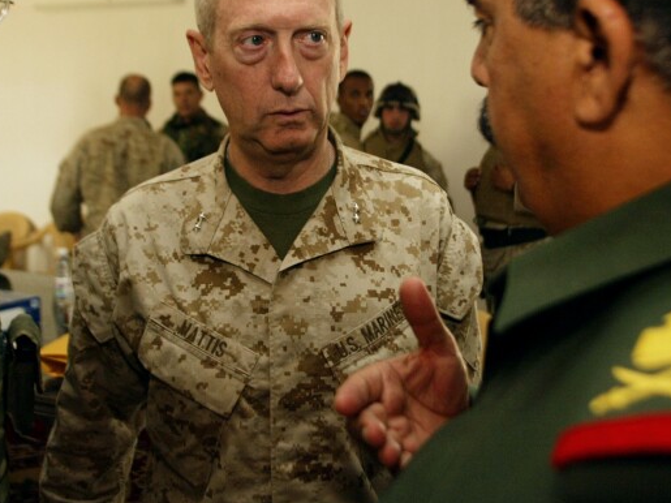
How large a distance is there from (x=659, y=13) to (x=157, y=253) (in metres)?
1.02

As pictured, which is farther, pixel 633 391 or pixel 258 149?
pixel 258 149

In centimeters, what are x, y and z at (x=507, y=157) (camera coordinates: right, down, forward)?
(18, -10, 84)

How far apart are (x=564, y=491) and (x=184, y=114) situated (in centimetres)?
624

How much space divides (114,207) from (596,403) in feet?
3.67

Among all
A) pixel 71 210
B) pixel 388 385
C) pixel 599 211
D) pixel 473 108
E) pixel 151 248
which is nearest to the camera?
pixel 599 211

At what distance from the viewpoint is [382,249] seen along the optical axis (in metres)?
1.48

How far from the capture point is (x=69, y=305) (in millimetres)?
2900

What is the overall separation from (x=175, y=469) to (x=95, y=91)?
7192 millimetres

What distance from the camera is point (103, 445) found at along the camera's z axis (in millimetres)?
1474

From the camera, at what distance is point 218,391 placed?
136 centimetres

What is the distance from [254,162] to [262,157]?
3 cm

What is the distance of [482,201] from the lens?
209 inches

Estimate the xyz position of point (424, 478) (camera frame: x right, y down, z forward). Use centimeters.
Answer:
(9, 22, 76)

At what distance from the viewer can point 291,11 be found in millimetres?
1435

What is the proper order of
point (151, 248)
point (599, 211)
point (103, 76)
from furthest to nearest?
point (103, 76)
point (151, 248)
point (599, 211)

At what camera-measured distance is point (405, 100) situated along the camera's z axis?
5738 mm

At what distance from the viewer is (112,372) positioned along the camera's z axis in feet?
4.79

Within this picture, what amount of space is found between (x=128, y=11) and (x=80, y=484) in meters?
6.95

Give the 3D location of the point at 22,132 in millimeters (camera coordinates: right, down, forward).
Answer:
(-3380, -1290, 8380)

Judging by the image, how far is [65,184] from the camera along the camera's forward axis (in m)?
5.27

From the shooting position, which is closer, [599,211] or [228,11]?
[599,211]

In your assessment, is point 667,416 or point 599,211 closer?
point 667,416
